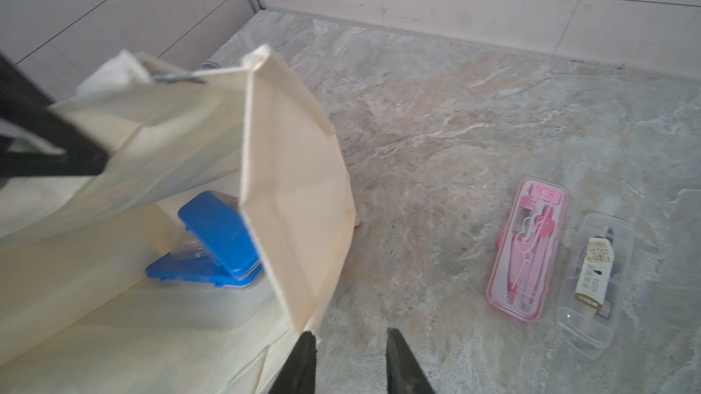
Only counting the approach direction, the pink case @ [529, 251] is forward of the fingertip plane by 0.18 m.
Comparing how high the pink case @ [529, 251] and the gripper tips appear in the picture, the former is higher.
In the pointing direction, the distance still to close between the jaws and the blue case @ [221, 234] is 0.19 m.
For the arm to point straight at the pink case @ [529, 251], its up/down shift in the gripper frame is 0.11 m down.
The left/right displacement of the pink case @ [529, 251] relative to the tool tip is 0.21 m right.
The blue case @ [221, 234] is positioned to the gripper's left.
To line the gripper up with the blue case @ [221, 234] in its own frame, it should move 0.15 m left and 0.10 m down.
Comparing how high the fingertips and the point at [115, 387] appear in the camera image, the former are higher.
